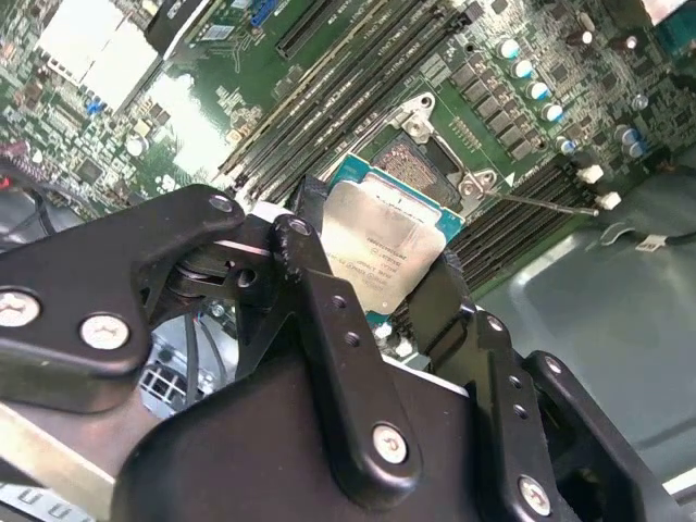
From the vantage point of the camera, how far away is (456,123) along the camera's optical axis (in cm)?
23.0

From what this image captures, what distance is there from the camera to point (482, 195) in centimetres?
24.6

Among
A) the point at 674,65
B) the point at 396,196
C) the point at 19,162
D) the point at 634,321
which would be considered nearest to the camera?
the point at 396,196

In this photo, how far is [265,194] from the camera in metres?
0.24

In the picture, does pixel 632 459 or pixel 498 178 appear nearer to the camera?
pixel 632 459

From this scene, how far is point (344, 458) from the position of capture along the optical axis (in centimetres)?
6.1

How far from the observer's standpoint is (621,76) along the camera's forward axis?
0.22 metres

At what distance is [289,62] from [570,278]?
0.630ft

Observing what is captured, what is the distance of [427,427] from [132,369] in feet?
0.17

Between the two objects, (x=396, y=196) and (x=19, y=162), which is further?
(x=19, y=162)

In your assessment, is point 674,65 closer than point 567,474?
No

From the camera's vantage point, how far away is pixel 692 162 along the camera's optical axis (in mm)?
228

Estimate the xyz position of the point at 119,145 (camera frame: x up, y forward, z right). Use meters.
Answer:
(0.062, 0.236, -0.125)

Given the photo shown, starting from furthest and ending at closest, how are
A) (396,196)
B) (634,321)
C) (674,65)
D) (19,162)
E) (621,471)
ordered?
(19,162) → (674,65) → (634,321) → (396,196) → (621,471)

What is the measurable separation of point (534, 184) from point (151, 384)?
280 mm

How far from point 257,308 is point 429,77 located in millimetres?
165

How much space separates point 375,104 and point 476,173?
2.71 inches

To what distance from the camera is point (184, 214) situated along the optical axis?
96 mm

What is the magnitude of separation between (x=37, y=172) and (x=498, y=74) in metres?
0.26

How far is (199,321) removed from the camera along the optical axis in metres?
0.30

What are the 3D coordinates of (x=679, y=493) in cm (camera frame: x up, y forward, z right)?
(-7.6, 13.7, 10.7)

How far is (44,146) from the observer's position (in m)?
0.24

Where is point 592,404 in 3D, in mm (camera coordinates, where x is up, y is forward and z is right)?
(-36, 106, 61)
